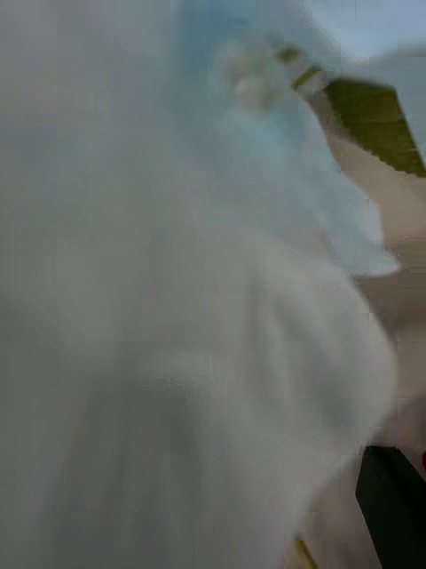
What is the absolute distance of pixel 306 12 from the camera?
13.2 centimetres

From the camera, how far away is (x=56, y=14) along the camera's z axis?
137 millimetres

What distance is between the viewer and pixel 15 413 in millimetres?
115
